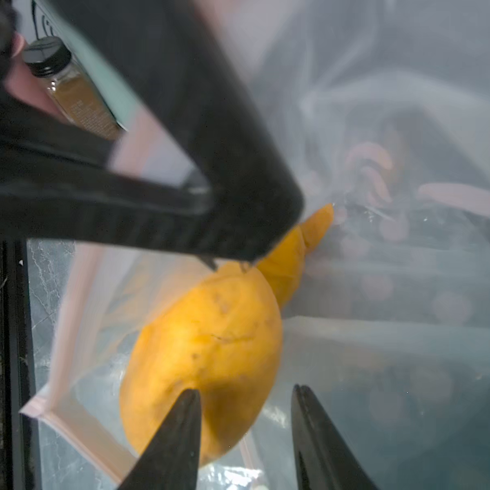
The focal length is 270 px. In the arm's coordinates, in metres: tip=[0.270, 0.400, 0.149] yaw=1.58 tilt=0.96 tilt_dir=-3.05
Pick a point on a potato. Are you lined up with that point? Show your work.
Potato: pixel (209, 339)
Where the gripper would land if it went straight down: (248, 400)
Offset right in the image ~ -0.013 m
Offset up in the image ~ 0.017 m
Image right, in the arm's axes = (cos(yaw), sin(yaw)) = (cos(1.58), sin(1.58)) = (-0.009, 1.000)
Image up, in the arm's axes = (-sin(yaw), cos(yaw)) = (-1.000, -0.009)
Move = offset right * image right + offset up * image up = -0.013 * (-0.009, 1.000) + 0.017 * (-1.000, -0.009) = (-0.017, -0.013) m
New position = tip + move = (0.270, 0.400) + (-0.017, -0.013) = (0.253, 0.387) m
Length of the move = sqrt((-0.017)**2 + (-0.013)**2) = 0.021 m
Lined up (within 0.02 m)? 0.021 >= 0.02, so no
